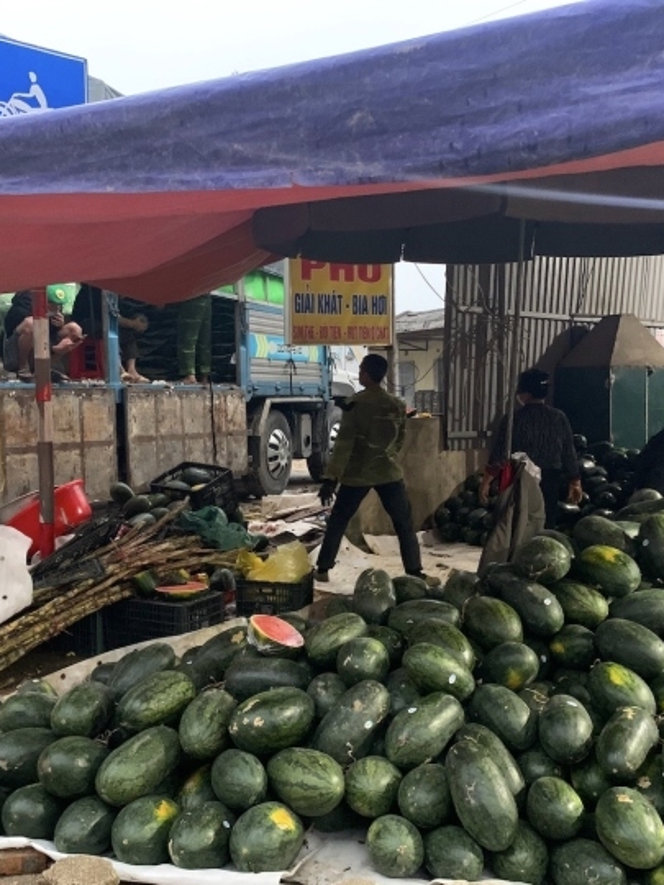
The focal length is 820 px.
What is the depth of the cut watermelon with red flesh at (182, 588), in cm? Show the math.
Edges: (157, 593), (209, 586)
Actual size ≈ 32.2 cm
Apparent size = √((209 − 157)² + (593 − 586)²) = 52 px
Depth = focal length × actual size ÷ apparent size = 820 × 32.2 ÷ 52 = 507.8 cm
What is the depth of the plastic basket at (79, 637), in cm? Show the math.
Edges: (53, 641), (105, 641)
Actual size ≈ 32.2 cm
Apparent size = 105 − 53 = 52 px
Depth = focal length × actual size ÷ apparent size = 820 × 32.2 ÷ 52 = 507.8 cm
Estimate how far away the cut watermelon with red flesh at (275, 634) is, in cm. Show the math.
Edges: (247, 632), (304, 641)
Actual size ≈ 23.0 cm
Apparent size = √((304 − 247)² + (641 − 632)²) = 58 px
Depth = focal length × actual size ÷ apparent size = 820 × 23.0 ÷ 58 = 325.2 cm
